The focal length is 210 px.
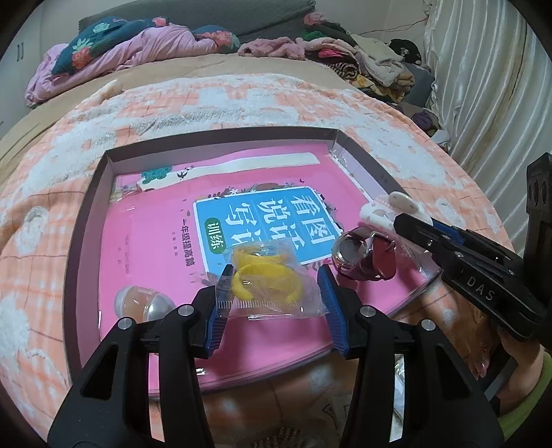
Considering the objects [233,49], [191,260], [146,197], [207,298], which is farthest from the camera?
[233,49]

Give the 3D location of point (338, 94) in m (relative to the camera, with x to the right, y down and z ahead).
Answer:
(0.184, -0.366, 0.525)

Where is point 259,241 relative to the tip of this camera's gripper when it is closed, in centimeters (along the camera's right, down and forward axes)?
(-1.2, -1.8, 3.5)

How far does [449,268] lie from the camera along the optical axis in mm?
93

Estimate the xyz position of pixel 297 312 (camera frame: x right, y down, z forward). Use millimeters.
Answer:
(10, 42, 89)

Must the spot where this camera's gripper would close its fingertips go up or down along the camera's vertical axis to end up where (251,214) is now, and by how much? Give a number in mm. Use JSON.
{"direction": "up", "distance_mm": 39}

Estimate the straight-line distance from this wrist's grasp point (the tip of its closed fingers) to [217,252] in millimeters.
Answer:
52

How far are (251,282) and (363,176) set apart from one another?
0.695ft

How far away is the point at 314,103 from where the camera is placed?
0.454 m

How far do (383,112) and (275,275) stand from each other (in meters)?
0.646

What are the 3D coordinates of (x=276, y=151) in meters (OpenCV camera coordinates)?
(0.001, -0.086, 0.259)

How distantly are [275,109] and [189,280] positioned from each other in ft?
1.179

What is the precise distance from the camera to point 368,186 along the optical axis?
0.244m

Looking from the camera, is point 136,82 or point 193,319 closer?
point 193,319

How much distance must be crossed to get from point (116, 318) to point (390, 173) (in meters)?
0.371

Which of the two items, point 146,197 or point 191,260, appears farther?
point 146,197

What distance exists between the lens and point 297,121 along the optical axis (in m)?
0.354

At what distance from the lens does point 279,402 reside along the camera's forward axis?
9.7 cm

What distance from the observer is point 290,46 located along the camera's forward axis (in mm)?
1017

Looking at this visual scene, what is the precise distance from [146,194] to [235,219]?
3.89 inches

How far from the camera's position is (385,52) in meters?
1.131

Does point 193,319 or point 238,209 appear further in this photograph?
point 238,209

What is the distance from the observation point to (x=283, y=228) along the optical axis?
0.182m

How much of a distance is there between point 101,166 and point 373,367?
25.5 cm

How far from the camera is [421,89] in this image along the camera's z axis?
1.206 meters

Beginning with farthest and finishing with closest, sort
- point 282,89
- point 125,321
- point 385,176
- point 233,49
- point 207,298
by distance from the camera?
point 233,49
point 282,89
point 385,176
point 207,298
point 125,321

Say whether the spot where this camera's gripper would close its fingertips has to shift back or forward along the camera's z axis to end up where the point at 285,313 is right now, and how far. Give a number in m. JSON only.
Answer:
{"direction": "back", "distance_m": 0.041}
